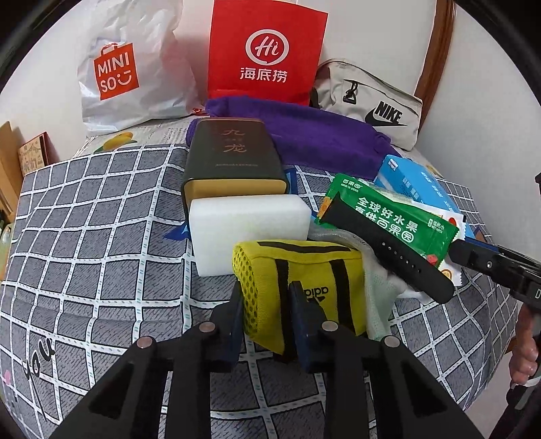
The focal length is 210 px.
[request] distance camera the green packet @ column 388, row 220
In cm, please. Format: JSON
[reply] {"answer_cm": 14.6}
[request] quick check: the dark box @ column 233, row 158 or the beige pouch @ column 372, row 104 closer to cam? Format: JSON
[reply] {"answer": "dark box"}
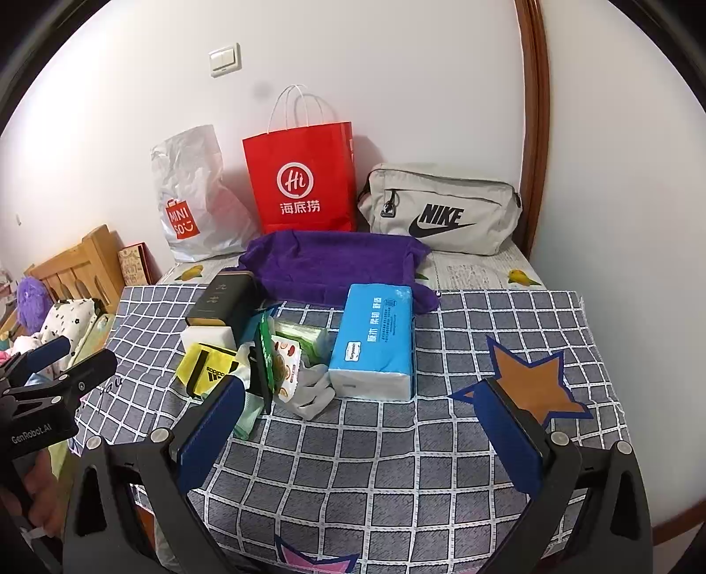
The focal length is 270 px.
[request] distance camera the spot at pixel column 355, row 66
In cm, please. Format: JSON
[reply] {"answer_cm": 47.6}
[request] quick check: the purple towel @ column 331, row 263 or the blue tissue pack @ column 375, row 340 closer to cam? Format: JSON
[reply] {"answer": "blue tissue pack"}
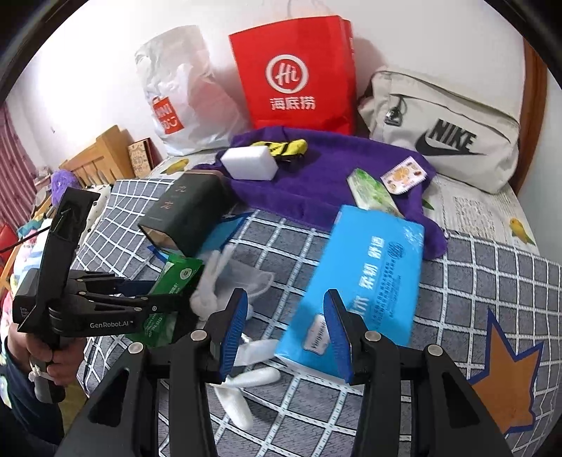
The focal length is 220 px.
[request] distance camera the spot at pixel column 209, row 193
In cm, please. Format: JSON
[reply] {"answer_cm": 27.2}
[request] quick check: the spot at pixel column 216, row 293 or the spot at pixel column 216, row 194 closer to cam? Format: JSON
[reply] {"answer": "spot at pixel column 216, row 293"}
